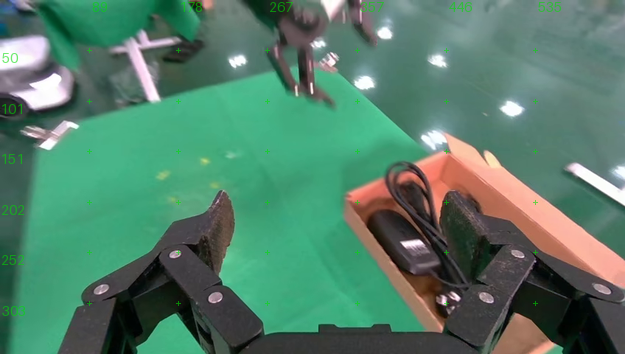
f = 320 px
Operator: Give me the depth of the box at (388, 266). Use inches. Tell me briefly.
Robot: Approximately 14.7 in.
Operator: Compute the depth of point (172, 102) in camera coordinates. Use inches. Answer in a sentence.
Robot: It's roughly 25.5 in from the lens.
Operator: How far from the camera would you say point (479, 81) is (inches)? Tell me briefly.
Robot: Looks like 83.8 in.
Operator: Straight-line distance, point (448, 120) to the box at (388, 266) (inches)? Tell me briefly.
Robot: Straight line: 65.1 in.
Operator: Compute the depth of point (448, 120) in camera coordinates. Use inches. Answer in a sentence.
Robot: Its depth is about 71.6 in.
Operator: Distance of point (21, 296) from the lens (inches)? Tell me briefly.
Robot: Somewhere near 14.4 in.
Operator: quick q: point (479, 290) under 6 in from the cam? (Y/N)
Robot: Y
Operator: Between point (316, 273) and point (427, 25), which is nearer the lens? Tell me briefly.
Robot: Point (316, 273), it seems.
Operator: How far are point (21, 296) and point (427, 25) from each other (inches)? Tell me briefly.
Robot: About 115.1 in, straight-line.
